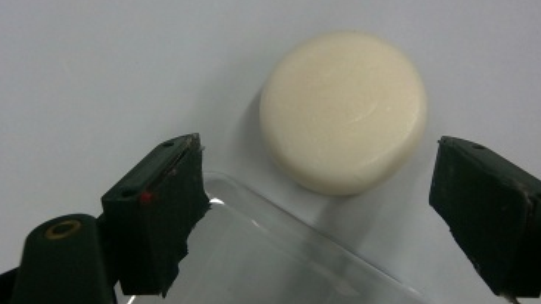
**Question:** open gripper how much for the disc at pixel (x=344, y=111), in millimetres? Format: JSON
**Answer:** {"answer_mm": 67}

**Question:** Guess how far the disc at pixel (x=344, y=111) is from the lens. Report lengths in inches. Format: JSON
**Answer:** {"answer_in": 4.8}

